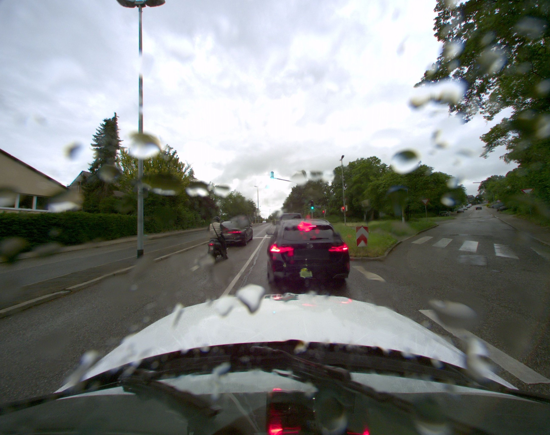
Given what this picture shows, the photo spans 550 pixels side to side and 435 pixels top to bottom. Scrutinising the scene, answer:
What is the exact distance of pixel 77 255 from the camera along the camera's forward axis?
10390mm

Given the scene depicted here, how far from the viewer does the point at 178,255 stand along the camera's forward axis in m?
9.02

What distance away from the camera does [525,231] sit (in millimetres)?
12864

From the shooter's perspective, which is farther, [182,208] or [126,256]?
[182,208]

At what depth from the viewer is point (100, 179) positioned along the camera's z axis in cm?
2555

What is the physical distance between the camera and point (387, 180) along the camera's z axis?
18.1 metres

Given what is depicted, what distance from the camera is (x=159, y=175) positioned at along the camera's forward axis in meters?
25.4

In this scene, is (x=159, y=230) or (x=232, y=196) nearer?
(x=159, y=230)

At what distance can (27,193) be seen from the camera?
1860 cm

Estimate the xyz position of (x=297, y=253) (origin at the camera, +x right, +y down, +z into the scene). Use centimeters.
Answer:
(38, 77, 428)

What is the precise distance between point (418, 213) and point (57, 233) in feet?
214

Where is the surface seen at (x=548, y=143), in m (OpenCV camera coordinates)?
(23.40, -6.19, 17.87)

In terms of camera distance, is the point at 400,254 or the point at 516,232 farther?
the point at 516,232

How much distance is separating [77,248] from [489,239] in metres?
24.3

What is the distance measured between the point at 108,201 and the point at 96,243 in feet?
32.7

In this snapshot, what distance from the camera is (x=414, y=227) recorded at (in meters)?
15.6

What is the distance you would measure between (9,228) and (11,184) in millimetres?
11496

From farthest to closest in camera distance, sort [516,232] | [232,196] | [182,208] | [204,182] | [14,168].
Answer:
[232,196] → [204,182] → [182,208] → [14,168] → [516,232]

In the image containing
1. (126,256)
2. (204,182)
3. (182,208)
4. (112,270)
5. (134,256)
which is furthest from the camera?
(204,182)

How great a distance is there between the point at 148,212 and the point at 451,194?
6623 centimetres

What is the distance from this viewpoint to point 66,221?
1397 cm

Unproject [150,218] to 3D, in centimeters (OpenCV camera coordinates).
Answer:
(-1456, 19, 2340)

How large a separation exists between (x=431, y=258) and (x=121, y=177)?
2968 cm
